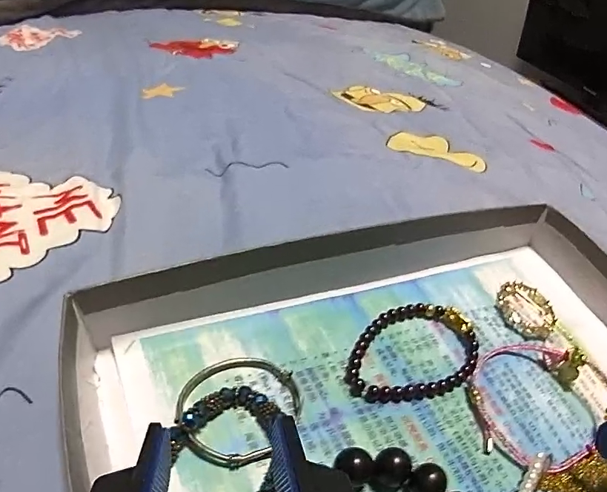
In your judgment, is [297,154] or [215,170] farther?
[297,154]

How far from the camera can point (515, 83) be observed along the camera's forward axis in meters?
0.826

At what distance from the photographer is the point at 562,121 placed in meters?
0.686

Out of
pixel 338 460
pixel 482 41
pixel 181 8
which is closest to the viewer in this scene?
pixel 338 460

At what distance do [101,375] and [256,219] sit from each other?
0.133 metres

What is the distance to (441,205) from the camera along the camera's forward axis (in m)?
0.322

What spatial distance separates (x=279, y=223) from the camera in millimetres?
267

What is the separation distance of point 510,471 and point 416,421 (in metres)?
0.048

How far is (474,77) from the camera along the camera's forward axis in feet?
2.514

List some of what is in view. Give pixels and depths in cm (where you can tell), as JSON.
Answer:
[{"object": "blue beaded bracelet", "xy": [224, 405]}, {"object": "grey shallow box", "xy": [79, 368], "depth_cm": 14.9}, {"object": "big dark bead bracelet", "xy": [416, 490]}]

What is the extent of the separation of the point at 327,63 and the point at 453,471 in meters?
0.578

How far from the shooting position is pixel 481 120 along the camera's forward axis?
1.770 feet

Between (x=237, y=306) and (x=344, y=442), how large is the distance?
78 mm

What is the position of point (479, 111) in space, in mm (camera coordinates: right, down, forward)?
(243, -189, 575)

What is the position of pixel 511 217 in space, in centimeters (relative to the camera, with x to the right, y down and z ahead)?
(13.3, -2.2, 27.0)

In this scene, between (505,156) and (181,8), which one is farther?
(181,8)

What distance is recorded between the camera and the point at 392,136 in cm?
41.5

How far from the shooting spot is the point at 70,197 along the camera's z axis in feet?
0.852
